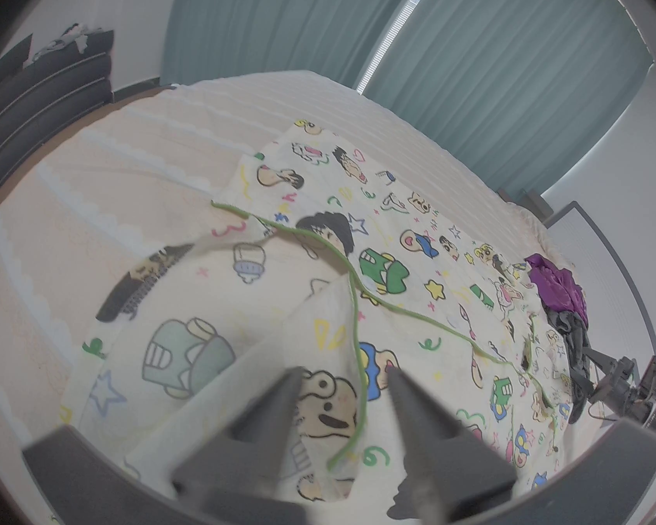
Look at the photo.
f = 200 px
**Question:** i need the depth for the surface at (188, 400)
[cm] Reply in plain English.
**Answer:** 7 centimetres or so.

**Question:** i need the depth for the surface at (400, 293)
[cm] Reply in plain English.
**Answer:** 16 centimetres or so.

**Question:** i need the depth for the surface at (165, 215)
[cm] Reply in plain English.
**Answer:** 12 centimetres or so.

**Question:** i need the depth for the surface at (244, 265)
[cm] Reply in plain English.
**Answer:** 12 centimetres or so.

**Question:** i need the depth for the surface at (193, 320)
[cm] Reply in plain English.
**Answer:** 9 centimetres or so.

